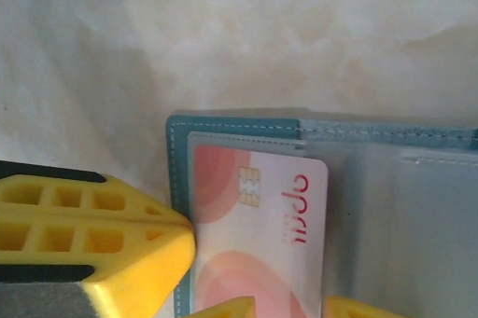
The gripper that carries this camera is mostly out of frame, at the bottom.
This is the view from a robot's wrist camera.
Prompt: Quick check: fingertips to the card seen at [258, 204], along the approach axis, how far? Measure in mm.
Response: 25 mm

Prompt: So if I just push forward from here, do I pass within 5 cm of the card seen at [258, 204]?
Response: yes

